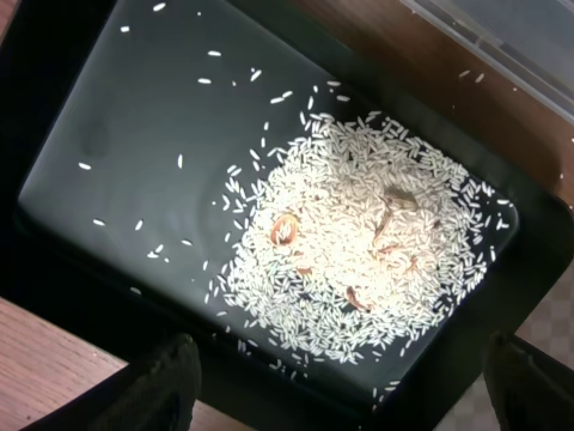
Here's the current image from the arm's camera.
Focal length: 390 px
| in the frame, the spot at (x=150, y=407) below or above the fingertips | below |
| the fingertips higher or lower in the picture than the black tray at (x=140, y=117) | lower |
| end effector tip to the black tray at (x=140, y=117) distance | 17 centimeters |
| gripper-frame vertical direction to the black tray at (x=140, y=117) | up |
